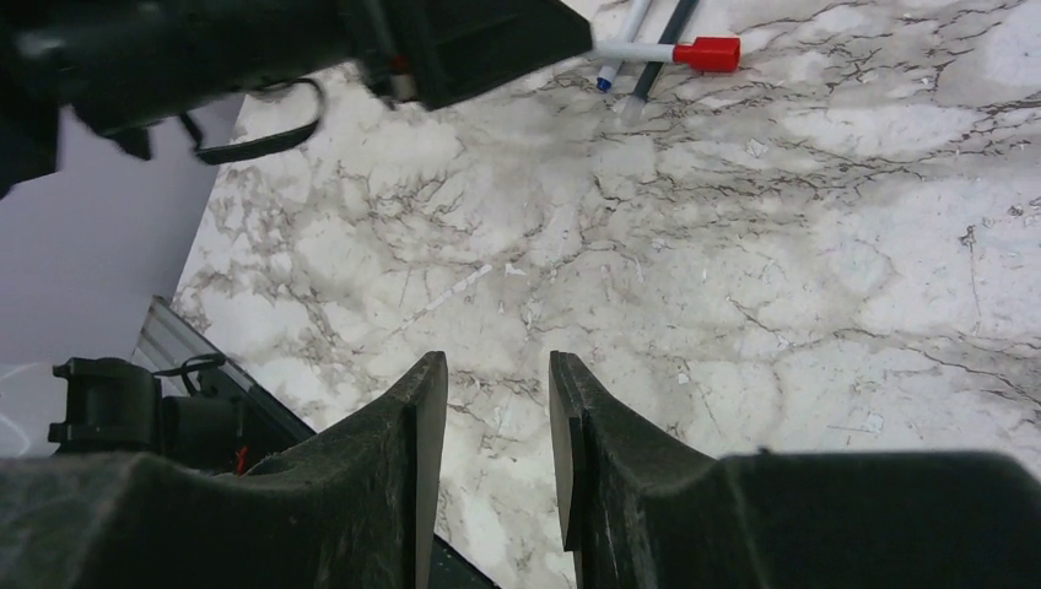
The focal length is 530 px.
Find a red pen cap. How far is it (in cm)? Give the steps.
Pixel: (710, 54)
Edge pixels: (673, 54), (739, 54)
Span in the image = 739 - 673 = 66 px
Physical span ~ 3.5 cm
Depth = focal length * physical span / span in the image = 530 * 3.5 / 66 = 28.1 cm
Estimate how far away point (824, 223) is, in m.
0.245
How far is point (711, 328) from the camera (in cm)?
26.5
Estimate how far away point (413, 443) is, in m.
0.101
